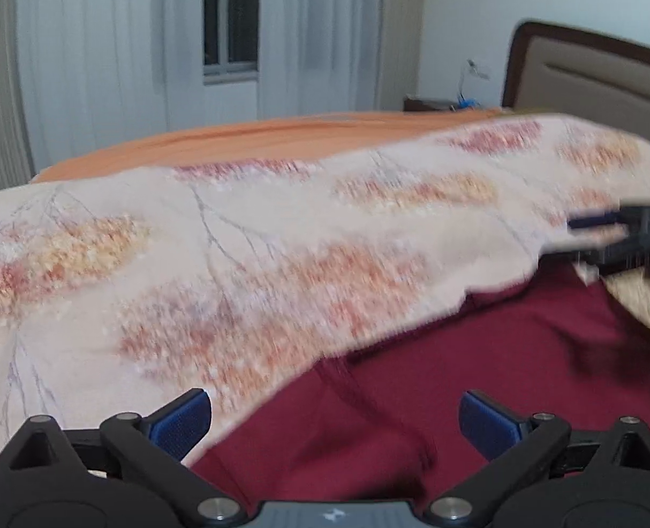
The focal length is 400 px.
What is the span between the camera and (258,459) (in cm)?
20.1

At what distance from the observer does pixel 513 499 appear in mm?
56

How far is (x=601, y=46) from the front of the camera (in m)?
1.23

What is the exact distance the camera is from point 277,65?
222.1cm

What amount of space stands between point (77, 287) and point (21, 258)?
0.10 metres

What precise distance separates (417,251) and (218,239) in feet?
0.67

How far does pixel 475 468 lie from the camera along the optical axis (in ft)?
0.67

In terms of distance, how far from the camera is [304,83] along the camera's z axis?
7.786ft

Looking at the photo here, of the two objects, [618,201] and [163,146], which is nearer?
[618,201]

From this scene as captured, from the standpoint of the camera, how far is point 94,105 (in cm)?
183.7

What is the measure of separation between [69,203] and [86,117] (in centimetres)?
193.4

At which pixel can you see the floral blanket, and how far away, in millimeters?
(225,268), 357 millimeters

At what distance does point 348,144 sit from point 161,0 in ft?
5.38

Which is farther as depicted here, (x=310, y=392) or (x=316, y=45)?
(x=316, y=45)

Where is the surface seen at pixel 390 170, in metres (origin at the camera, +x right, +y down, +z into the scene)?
(0.095, -0.140, 0.572)

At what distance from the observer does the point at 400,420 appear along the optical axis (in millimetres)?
228

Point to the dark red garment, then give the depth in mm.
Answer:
[478,356], 280 mm

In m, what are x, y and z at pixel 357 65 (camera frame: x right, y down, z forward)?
(0.208, -1.347, 2.438)

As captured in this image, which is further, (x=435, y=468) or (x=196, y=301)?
(x=196, y=301)
